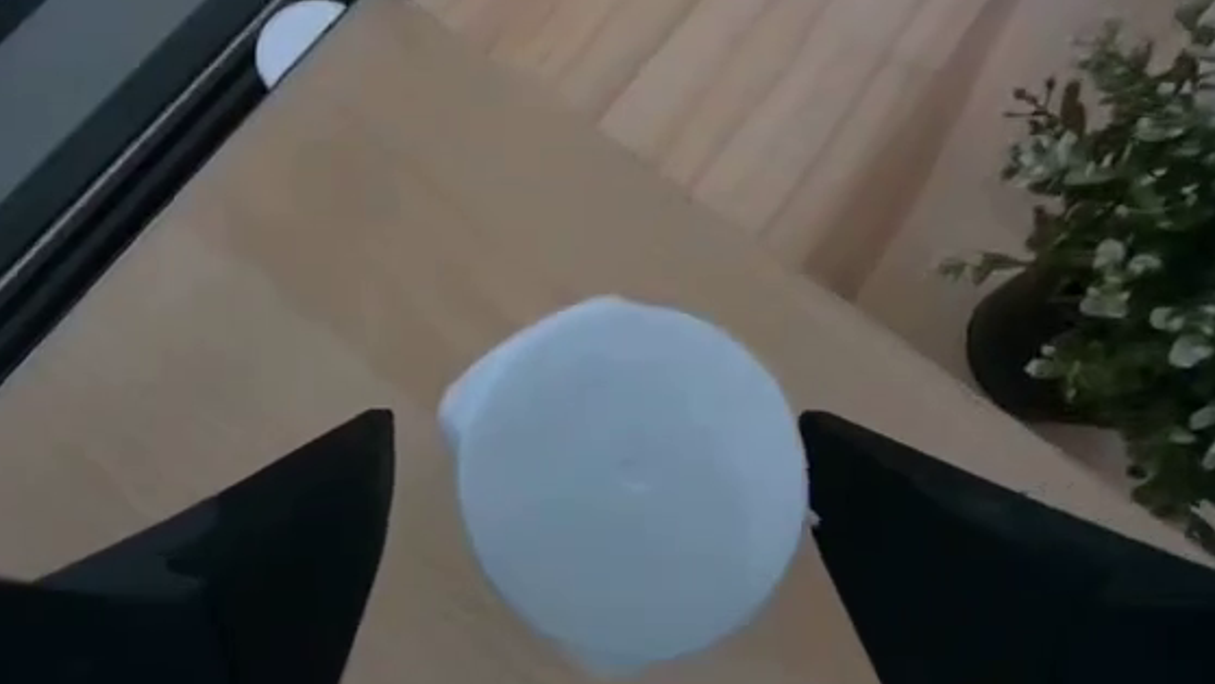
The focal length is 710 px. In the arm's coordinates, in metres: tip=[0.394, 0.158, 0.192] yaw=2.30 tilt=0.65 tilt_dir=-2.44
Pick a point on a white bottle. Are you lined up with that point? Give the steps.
White bottle: pixel (621, 482)
Spot straight below the gripper: (609, 449)
Error right in the picture: about -0.001 m
Error up in the picture: about -0.007 m
Picture right, in the arm's axes = (cos(yaw), sin(yaw)) = (cos(2.30), sin(2.30)) = (-0.666, 0.746)
Picture up, in the arm's axes = (-sin(yaw), cos(yaw)) = (-0.746, -0.666)
Move = error right * picture right + error up * picture up = -0.001 * (-0.666, 0.746) + (-0.007) * (-0.746, -0.666) = (0.006, 0.004) m
New position = tip + move = (0.394, 0.158) + (0.006, 0.004) = (0.400, 0.162) m
Distance to move = sqrt(0.006^2 + 0.004^2) = 0.007 m
Lined up (within 0.02 m)? 0.007 < 0.02, so yes
